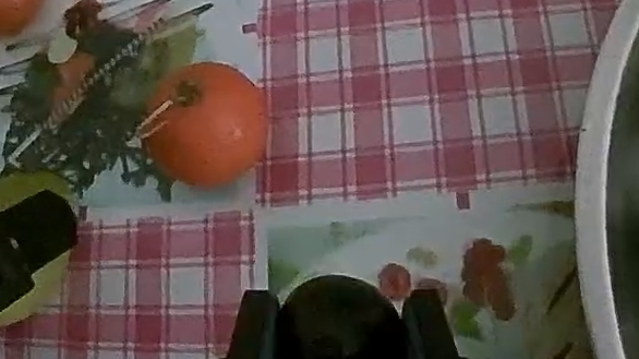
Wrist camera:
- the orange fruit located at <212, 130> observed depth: 0.18 m
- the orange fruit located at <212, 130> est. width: 0.03 m
